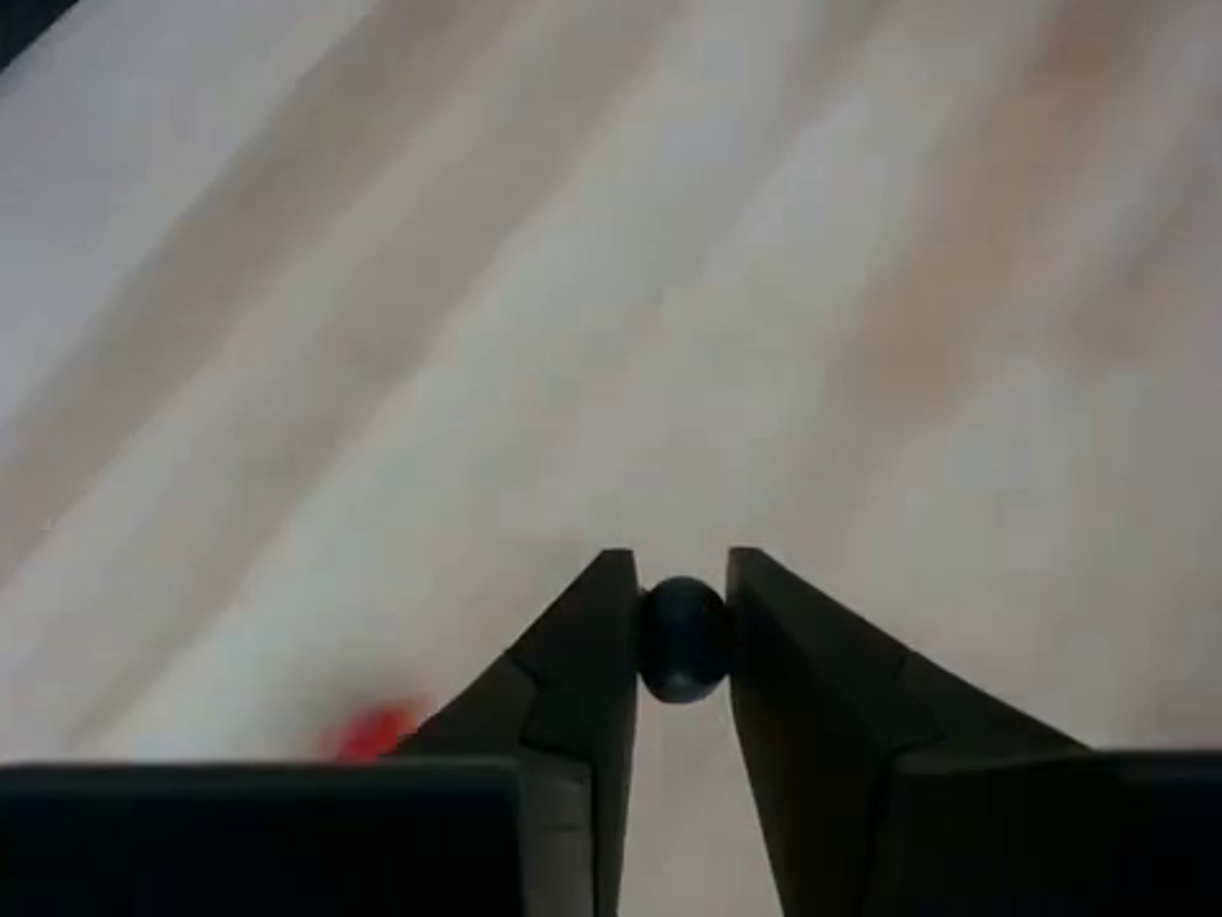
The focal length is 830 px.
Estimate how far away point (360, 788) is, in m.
0.04
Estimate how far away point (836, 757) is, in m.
0.07
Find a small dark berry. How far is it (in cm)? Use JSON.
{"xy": [686, 640], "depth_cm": 9.9}
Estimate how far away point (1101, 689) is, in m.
0.23
